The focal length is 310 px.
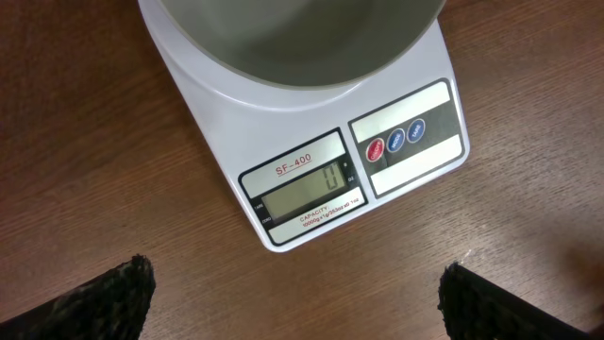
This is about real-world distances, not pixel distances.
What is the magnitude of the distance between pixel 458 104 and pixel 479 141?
4.7 centimetres

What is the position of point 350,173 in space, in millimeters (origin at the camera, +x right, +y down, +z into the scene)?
(30, 2, 195)

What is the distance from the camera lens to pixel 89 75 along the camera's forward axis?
18.2 cm

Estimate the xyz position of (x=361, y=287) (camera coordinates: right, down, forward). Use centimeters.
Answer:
(4.5, 8.9, 23.3)

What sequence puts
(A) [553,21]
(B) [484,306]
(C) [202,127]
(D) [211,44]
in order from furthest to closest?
(A) [553,21], (C) [202,127], (D) [211,44], (B) [484,306]

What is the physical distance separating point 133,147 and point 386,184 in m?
0.164

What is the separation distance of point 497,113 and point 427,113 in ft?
0.229

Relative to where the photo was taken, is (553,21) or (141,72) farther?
(553,21)

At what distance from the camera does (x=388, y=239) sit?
22.8 cm

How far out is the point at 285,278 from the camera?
0.732 feet

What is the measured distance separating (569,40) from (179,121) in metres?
0.277

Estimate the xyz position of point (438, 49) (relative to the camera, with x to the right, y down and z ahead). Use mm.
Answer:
(81, -73, 183)

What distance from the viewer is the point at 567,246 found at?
0.825 feet

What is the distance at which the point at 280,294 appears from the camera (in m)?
0.225

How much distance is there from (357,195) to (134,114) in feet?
0.490

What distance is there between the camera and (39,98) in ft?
0.593

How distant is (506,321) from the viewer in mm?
68

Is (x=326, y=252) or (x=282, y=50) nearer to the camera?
(x=282, y=50)

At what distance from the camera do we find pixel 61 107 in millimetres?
183

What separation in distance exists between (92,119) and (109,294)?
0.497 feet

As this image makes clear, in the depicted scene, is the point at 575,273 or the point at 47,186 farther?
the point at 575,273

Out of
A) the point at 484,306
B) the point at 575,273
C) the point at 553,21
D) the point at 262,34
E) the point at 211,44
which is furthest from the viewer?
the point at 575,273

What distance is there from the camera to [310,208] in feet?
0.646
